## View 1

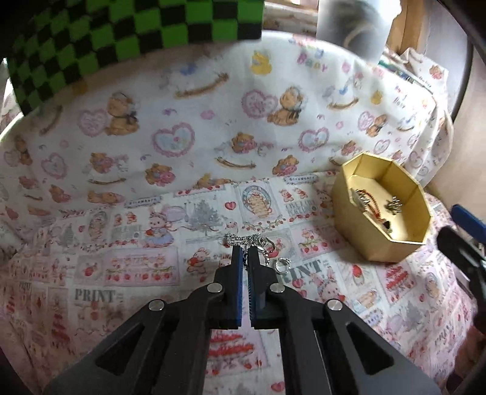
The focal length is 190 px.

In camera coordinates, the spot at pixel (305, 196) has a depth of nineteen centimetres.
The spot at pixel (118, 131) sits eleven centimetres from the camera.
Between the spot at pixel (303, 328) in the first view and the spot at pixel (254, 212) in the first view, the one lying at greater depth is the spot at pixel (254, 212) in the first view.
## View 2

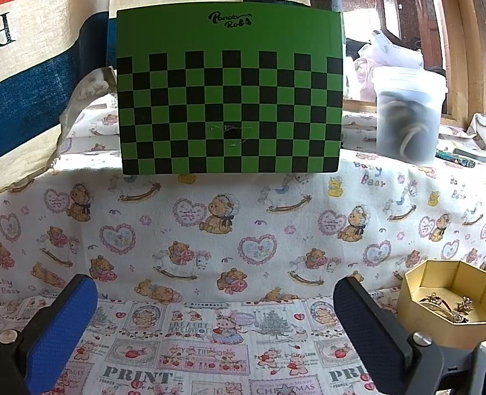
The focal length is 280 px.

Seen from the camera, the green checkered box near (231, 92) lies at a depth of nineteen centimetres.
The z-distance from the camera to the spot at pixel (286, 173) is twenty-four centimetres.
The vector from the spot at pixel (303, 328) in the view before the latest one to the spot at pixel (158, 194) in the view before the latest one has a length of eighteen centimetres.
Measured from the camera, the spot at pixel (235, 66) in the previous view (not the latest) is ten centimetres away.
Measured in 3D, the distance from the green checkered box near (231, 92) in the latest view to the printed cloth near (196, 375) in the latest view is twenty-one centimetres.
